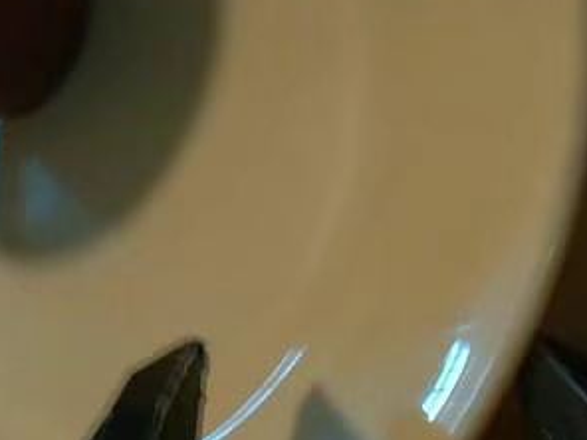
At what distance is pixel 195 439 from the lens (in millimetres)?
102

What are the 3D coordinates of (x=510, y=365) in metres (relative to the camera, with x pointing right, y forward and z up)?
(0.030, 0.111, -0.020)

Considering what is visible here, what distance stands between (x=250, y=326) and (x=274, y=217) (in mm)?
21

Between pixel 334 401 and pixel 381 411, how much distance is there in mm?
10

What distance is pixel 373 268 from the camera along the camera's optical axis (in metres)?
0.136

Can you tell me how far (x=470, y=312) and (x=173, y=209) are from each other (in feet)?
0.250

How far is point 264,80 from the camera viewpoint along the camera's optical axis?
6.46 inches

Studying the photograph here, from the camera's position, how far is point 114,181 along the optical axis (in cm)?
18.3

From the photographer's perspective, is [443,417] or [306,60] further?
[306,60]

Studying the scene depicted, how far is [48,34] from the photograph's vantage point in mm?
182

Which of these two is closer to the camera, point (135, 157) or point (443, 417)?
point (443, 417)

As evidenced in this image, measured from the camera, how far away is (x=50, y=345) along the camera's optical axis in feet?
0.614

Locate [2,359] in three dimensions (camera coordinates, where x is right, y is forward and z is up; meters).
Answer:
(-0.070, 0.195, -0.034)

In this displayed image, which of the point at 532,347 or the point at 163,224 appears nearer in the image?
the point at 532,347

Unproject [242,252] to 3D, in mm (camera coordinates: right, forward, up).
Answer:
(-10, 160, -6)

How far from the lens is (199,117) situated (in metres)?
0.172

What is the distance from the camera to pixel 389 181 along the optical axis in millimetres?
139

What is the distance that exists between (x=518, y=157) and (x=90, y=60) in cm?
11.4

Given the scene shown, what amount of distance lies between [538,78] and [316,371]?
58 millimetres

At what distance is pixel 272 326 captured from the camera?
0.493 feet

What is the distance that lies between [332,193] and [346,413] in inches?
1.64
